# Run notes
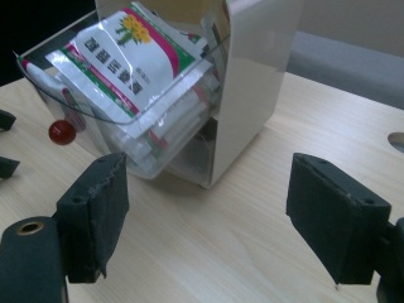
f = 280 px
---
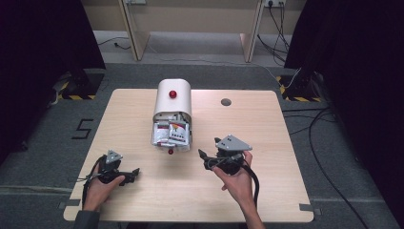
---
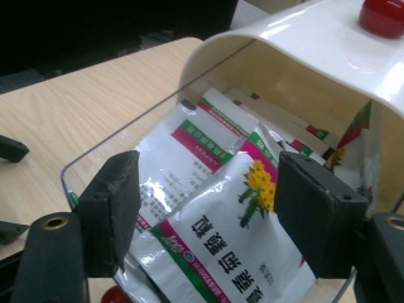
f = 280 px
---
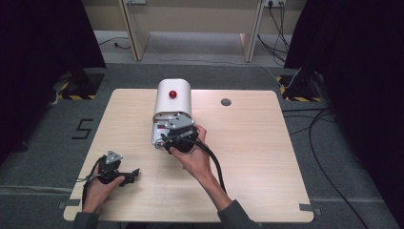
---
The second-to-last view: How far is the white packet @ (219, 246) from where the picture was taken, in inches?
4.0 inches

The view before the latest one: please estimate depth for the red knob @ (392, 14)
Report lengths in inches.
5.1 inches

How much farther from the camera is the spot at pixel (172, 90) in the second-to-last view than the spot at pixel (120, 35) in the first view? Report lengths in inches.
10.1 inches

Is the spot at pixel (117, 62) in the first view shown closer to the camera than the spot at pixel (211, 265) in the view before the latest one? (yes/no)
no

